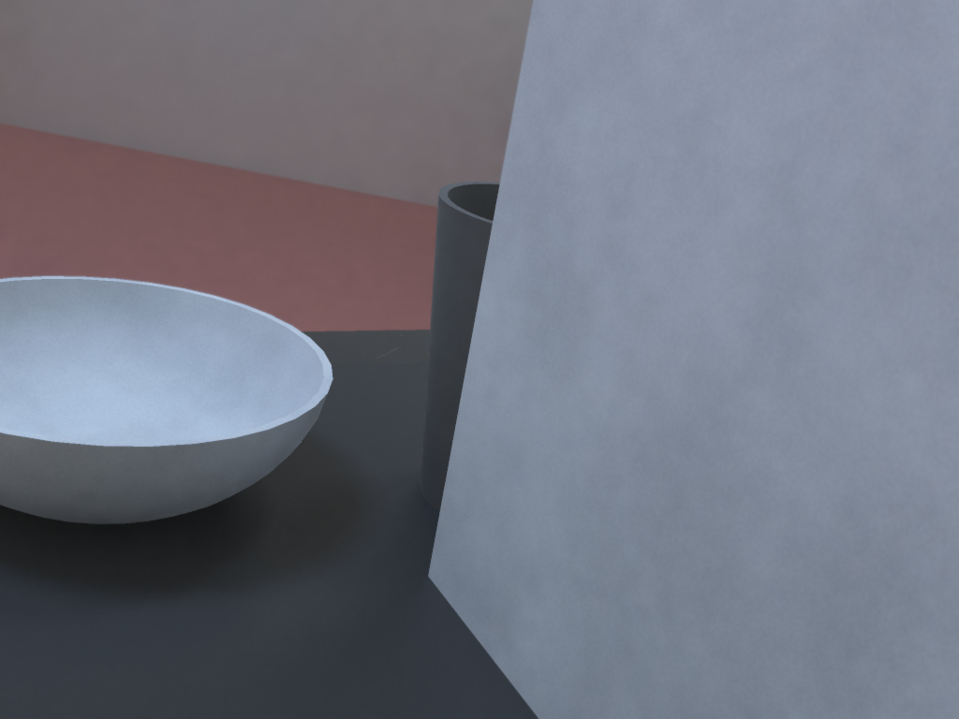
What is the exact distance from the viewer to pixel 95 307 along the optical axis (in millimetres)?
462

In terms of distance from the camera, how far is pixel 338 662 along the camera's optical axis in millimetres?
339

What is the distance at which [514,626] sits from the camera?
342 millimetres

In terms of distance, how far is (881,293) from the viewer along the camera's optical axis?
223 millimetres

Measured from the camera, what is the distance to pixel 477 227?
38.9cm

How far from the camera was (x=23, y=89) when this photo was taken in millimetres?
3794

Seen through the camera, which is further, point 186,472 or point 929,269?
point 186,472

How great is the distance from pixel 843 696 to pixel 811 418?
0.053m

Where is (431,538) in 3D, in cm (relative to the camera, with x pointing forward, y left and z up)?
(41.4, 1.6, -6.1)

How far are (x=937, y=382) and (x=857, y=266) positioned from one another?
28mm

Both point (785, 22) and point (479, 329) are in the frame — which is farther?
point (479, 329)

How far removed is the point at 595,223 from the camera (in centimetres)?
30.5

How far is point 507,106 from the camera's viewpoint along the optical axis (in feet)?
12.091

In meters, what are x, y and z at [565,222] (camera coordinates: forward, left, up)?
(0.317, -0.022, 0.035)

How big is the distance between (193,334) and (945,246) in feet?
1.043

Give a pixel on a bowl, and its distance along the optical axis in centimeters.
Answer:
(144,392), 45.8 centimeters

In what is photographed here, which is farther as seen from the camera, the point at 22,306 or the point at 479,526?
the point at 22,306

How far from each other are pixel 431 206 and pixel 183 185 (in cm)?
75.7
